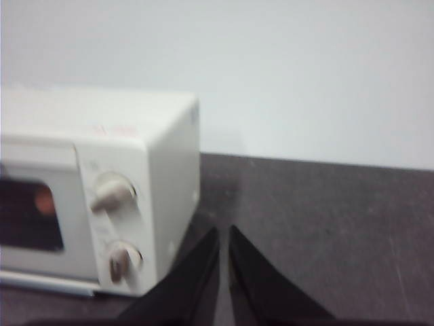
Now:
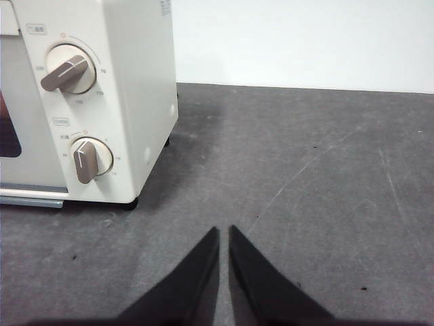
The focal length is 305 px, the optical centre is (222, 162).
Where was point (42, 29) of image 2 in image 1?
[96, 165]
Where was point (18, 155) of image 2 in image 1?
[62, 253]
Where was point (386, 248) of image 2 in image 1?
out of view
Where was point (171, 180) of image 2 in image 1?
hidden
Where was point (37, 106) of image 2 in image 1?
[83, 217]
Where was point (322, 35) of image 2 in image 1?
[334, 116]
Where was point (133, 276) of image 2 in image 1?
out of view
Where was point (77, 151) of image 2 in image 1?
[113, 257]
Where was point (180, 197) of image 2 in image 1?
hidden
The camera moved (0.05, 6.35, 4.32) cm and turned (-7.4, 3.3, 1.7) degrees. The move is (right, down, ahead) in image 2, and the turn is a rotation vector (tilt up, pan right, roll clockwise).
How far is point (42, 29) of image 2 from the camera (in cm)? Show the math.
In image 1: (96, 165)
Lens distortion: small
With the camera's turn undone = (96, 165) rotated by (7.4, -3.3, -1.7) degrees = (74, 129)
Shift in y = 129 - 29 = 100 px
Pixels from centre = 129 - 162 = -33 px
Depth = (focal length * move down - pixels from centre * move ahead) / shift = (305 * 6.35 - (-33) * 4.32) / 100 = (1936.75 - (-142.56)) / 100 = 2079.31 / 100 = 20.8 cm
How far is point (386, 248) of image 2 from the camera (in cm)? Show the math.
In image 1: out of view, so can't triangulate
Depth by eye ≈ 28.7 cm
